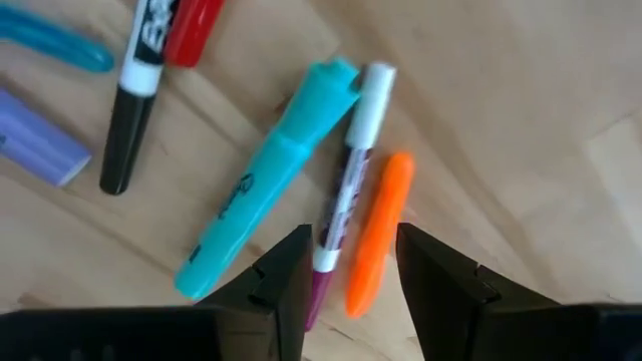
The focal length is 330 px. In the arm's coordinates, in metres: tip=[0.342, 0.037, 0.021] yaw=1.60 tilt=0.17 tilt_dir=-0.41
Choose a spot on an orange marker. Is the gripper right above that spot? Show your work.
Orange marker: pixel (380, 231)
Where the gripper would land: (357, 195)
Offset right in the image ≈ 0.010 m
Offset up in the image ≈ -0.018 m
Image right, in the arm's axes = (cos(yaw), sin(yaw)) = (cos(1.60), sin(1.60)) = (-0.029, 1.000)
Image up, in the arm's axes = (-sin(yaw), cos(yaw)) = (-1.000, -0.029)
Move = offset right × image right + offset up × image up = 0.010 × (-0.029, 1.000) + (-0.018) × (-1.000, -0.029) = (0.018, 0.011) m
Goal = tip + move = (0.342, 0.037) + (0.018, 0.011) = (0.360, 0.048) m
Distance to move = √(0.018² + 0.011²) = 0.021 m
Lined up (within 0.02 m)? 0.021 ≥ 0.02, so no
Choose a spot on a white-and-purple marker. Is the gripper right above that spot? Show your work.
White-and-purple marker: pixel (346, 186)
Where the gripper would land: (357, 195)
Offset right in the image ≈ -0.005 m
Offset up in the image ≈ 0.004 m
Image right, in the arm's axes = (cos(yaw), sin(yaw)) = (cos(1.60), sin(1.60)) = (-0.029, 1.000)
Image up, in the arm's axes = (-sin(yaw), cos(yaw)) = (-1.000, -0.029)
Move = offset right × image right + offset up × image up = -0.005 × (-0.029, 1.000) + 0.004 × (-1.000, -0.029) = (-0.004, -0.005) m
Goal = tip + move = (0.342, 0.037) + (-0.004, -0.005) = (0.338, 0.032) m
Distance to move = √((-0.004)² + (-0.005)²) = 0.006 m
Lined up (within 0.02 m)? 0.006 < 0.02, so yes
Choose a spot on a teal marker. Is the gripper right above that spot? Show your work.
Teal marker: pixel (266, 186)
Where the gripper would land: (357, 195)
Offset right in the image ≈ -0.035 m
Offset up in the image ≈ 0.008 m
Image right, in the arm's axes = (cos(yaw), sin(yaw)) = (cos(1.60), sin(1.60)) = (-0.029, 1.000)
Image up, in the arm's axes = (-sin(yaw), cos(yaw)) = (-1.000, -0.029)
Move = offset right × image right + offset up × image up = -0.035 × (-0.029, 1.000) + 0.008 × (-1.000, -0.029) = (-0.007, -0.035) m
Goal = tip + move = (0.342, 0.037) + (-0.007, -0.035) = (0.335, 0.002) m
Distance to move = √((-0.007)² + (-0.035)²) = 0.036 m
Lined up (within 0.02 m)? 0.036 ≥ 0.02, so no
